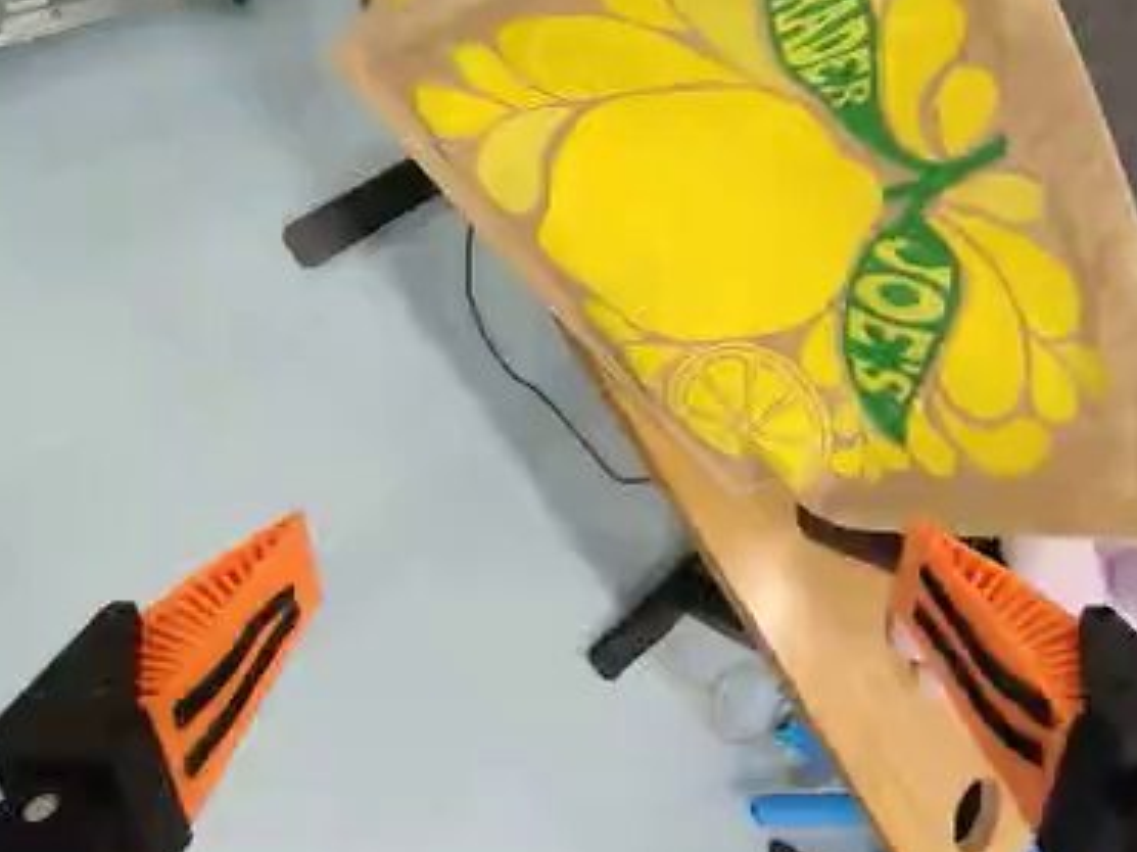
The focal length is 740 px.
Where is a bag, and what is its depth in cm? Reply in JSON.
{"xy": [721, 47], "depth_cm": 33.6}
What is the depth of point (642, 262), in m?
0.45
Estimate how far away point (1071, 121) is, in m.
0.31
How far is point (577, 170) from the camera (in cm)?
42.2
